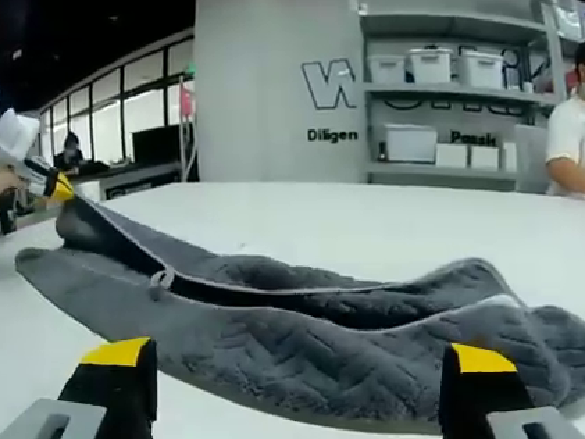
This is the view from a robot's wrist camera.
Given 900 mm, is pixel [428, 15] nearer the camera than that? nope
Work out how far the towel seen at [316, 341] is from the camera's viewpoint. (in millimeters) roughly 196 mm
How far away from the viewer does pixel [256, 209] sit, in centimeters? roughly 69.3 cm
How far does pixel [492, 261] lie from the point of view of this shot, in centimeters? roughly 33.9 cm
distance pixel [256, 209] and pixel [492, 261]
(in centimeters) roughly 51.5 cm
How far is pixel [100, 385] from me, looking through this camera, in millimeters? roughly 71 mm
